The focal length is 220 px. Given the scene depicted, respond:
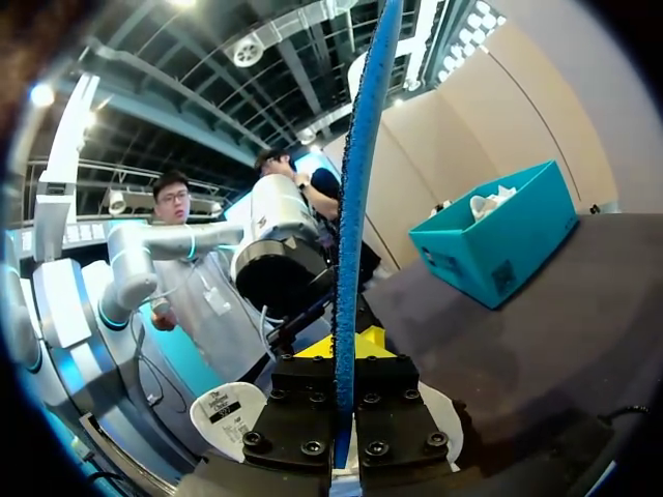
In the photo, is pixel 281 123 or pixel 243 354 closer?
pixel 243 354

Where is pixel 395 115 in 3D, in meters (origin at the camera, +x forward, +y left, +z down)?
(1.786, -0.478, -1.363)

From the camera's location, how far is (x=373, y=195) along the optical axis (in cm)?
193.7

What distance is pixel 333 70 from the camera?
12.383 ft

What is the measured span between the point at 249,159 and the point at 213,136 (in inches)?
48.65

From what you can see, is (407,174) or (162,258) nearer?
(162,258)

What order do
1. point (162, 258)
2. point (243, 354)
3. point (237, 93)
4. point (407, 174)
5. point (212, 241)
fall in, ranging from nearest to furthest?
point (162, 258), point (212, 241), point (243, 354), point (407, 174), point (237, 93)

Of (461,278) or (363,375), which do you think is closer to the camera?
(363,375)

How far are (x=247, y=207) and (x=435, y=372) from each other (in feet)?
6.337

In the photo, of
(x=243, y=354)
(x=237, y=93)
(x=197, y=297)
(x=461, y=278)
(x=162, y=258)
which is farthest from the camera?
(x=237, y=93)

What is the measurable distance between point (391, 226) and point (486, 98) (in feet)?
5.345

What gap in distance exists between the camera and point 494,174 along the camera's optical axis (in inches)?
69.07

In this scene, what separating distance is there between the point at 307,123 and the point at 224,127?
7.224 ft

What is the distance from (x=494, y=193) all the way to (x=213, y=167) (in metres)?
6.334

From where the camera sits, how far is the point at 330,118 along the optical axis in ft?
16.294

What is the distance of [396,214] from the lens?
1939 millimetres

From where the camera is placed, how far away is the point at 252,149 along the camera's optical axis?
16.567ft

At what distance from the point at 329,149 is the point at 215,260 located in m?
1.548

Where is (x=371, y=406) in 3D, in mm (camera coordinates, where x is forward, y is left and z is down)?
(61, -9, 52)

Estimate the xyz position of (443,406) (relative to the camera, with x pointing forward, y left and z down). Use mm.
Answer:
(115, -68, 106)

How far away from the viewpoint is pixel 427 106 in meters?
1.730

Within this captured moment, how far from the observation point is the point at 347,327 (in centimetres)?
6.6

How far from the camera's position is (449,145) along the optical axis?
1.773 metres
